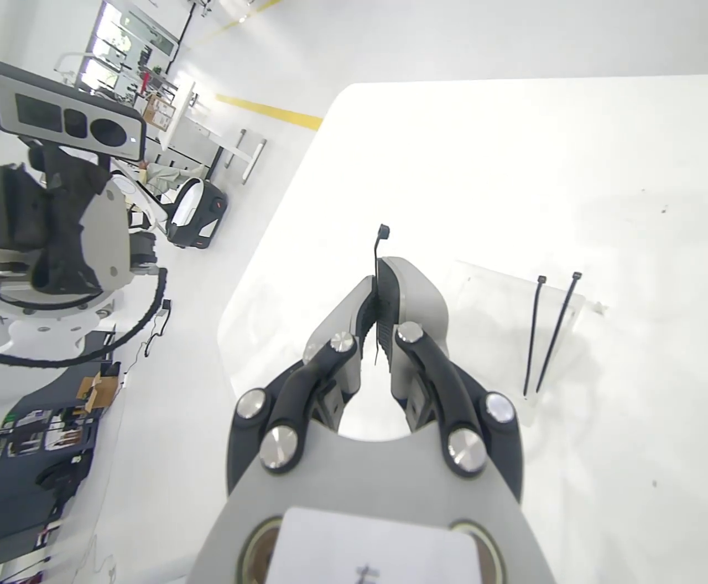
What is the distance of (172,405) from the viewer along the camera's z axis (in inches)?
91.24

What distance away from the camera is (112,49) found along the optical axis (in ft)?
13.774

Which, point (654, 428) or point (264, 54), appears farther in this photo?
point (264, 54)

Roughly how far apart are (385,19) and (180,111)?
68.36 inches

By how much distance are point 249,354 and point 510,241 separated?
17.71 inches

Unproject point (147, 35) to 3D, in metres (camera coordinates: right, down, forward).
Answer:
(-4.096, -4.289, 4.401)

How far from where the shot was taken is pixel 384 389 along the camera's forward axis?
0.265 m

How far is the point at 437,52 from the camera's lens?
131.6cm

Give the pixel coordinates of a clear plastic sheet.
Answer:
[497,309]

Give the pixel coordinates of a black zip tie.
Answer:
[384, 231]

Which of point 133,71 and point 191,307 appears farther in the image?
point 133,71

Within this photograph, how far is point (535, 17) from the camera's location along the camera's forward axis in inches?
40.54

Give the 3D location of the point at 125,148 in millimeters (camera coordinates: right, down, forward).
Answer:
(-188, -94, 186)

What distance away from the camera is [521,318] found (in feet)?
0.676

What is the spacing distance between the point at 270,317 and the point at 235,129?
3502 mm

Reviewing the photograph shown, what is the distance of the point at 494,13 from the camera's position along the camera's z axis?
1.158 metres

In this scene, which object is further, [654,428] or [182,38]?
[182,38]

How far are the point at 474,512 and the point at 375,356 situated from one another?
0.783 feet

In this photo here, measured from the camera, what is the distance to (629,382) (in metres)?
0.161
